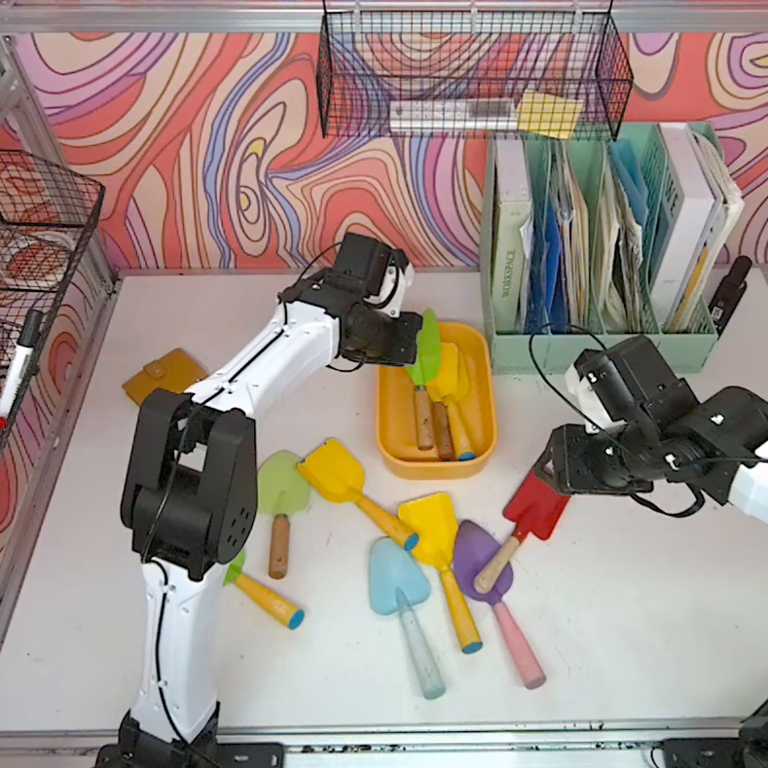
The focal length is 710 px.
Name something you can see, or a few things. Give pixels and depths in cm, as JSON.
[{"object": "black stapler", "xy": [732, 287], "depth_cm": 117.1}, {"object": "white book in organizer", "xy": [701, 233], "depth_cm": 98.7}]
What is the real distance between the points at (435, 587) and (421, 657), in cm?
9.4
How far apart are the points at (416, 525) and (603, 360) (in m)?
0.41
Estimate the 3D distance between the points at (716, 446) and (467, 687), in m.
0.46
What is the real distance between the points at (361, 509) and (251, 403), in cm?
40.6
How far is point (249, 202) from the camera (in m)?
1.16
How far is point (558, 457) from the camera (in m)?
0.72
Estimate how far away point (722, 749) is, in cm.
76.2
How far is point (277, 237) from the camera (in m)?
1.22
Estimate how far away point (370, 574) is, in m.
0.89
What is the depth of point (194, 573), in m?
0.57
